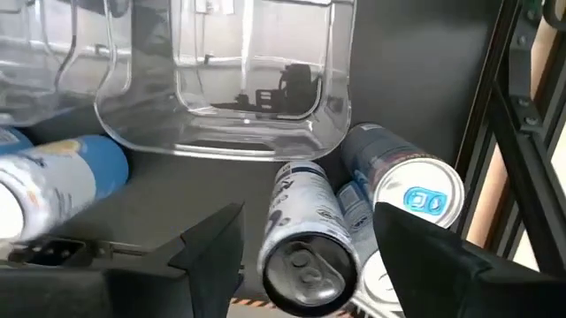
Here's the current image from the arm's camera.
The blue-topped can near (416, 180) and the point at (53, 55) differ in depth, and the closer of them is the blue-topped can near (416, 180).
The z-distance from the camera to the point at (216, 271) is 7 centimeters.
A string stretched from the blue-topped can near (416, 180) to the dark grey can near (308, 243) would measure 7 centimeters.
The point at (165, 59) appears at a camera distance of 29 centimeters.
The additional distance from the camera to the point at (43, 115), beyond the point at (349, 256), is 15 centimeters.
